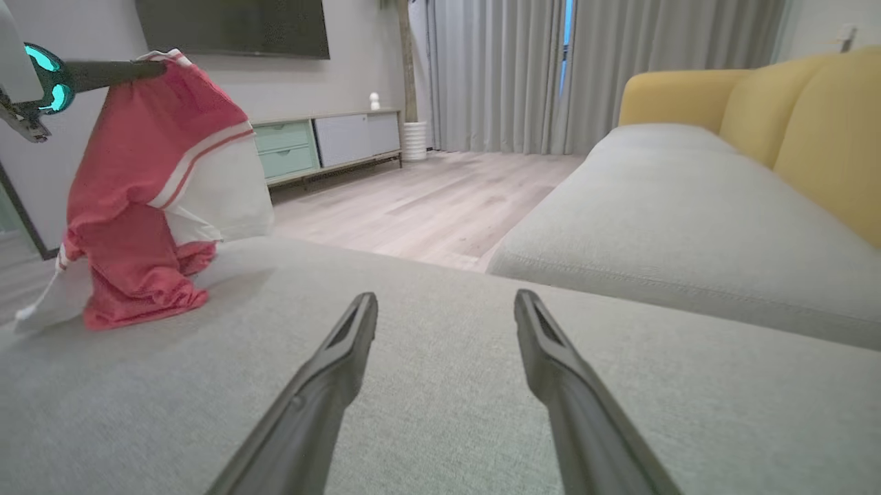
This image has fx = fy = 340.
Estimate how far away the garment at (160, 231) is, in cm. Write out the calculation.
Physical size: about 24.4 cm
Endpoints: (122, 325), (218, 88)
Apparent size = sqrt((218 - 122)^2 + (325 - 88)^2) = 256 px
Distance = focal length * physical size / apparent size = 340 * 24.4 / 256 = 32.4 cm
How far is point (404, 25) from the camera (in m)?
2.919
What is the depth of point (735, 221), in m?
0.518
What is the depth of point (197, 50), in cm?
179.5
